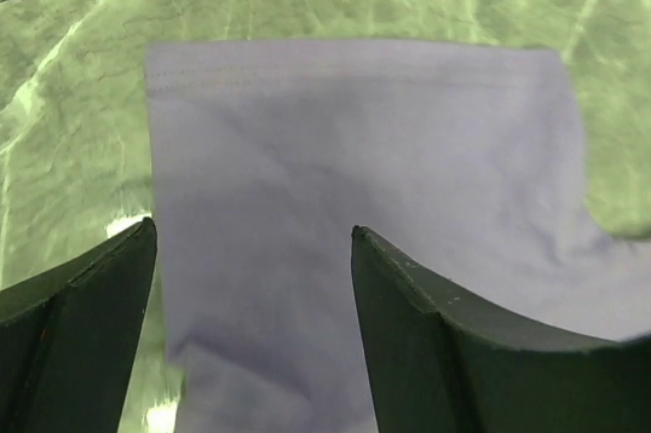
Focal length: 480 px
**Along the approach axis only, how far from the fingertips to the lilac cloth at (x=445, y=148)?
(A) 6.8 cm (B) 12.3 cm (C) 2.1 cm (D) 3.7 cm**
A

**Tell me whether the lilac cloth at (x=445, y=148) sits left of the fingers.
(A) No (B) Yes**
A

